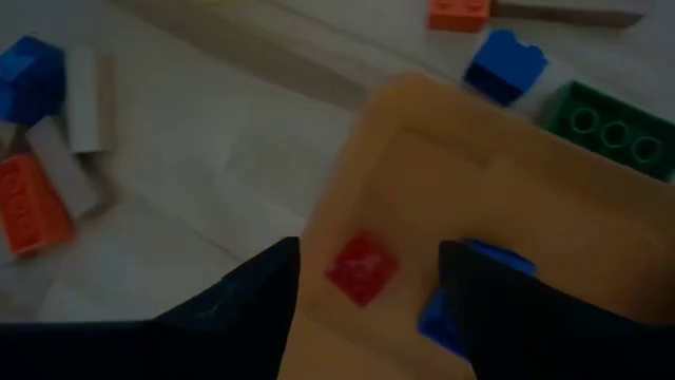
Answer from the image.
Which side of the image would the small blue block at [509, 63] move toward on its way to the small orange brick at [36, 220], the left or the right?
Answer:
left
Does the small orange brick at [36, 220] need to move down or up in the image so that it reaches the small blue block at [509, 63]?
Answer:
up
